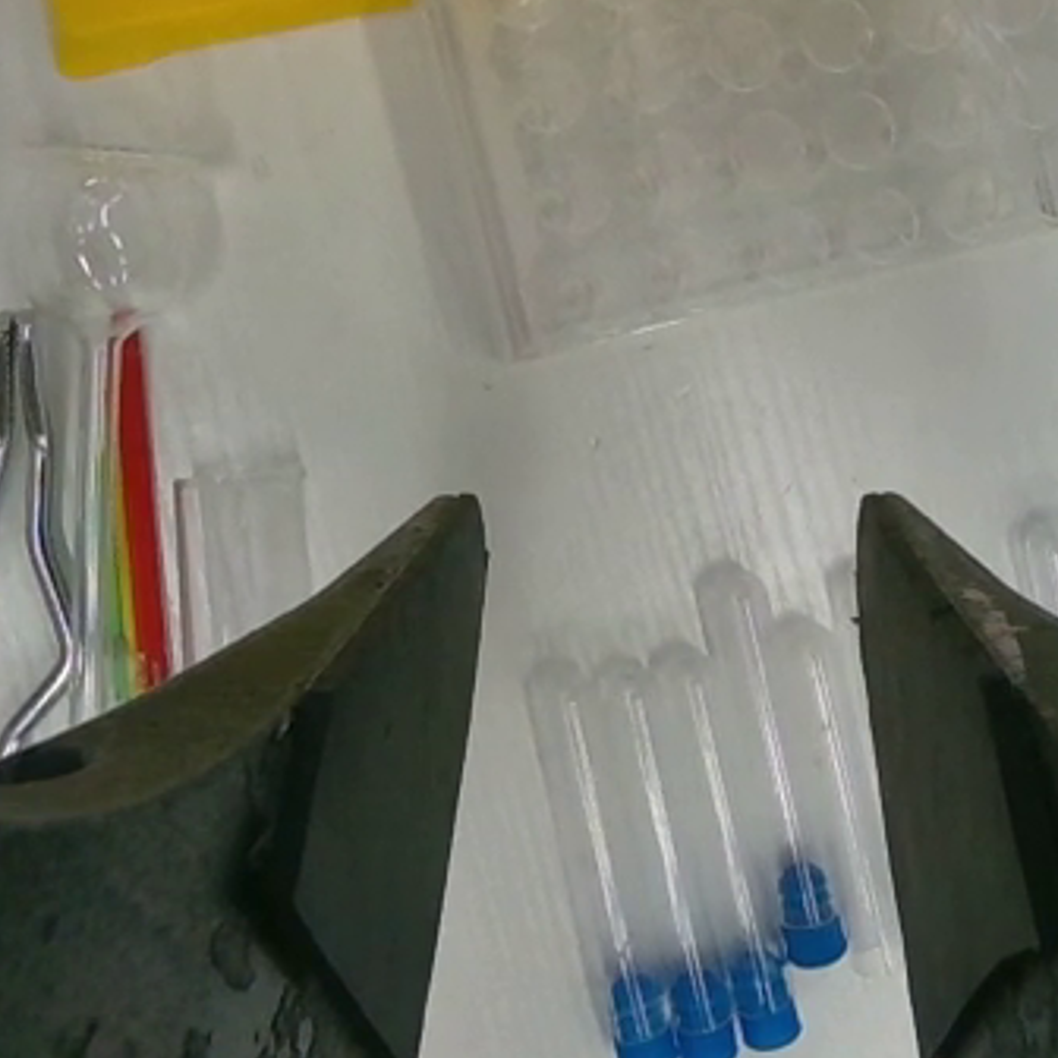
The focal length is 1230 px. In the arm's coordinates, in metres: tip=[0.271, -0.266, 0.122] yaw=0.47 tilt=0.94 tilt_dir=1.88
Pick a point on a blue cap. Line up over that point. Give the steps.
Blue cap: at (766, 1009)
Spot straight below the gripper: (559, 477)
Gap right in the image ~ 0.042 m
Gap up in the image ~ -0.111 m
Image right, in the arm's axes = (cos(yaw), sin(yaw)) = (cos(0.47), sin(0.47)) = (0.892, 0.453)
Image up, in the arm's axes = (-sin(yaw), cos(yaw)) = (-0.453, 0.892)
Move = gap right * image right + gap up * image up = 0.042 * (0.892, 0.453) + (-0.111) * (-0.453, 0.892) = (0.088, -0.080) m
Goal = tip + move = (0.271, -0.266) + (0.088, -0.080) = (0.359, -0.346) m
Distance to move = sqrt(0.088**2 + (-0.080)**2) = 0.119 m
Lined up before the move (within 0.02 m)? 0.119 >= 0.02, so no
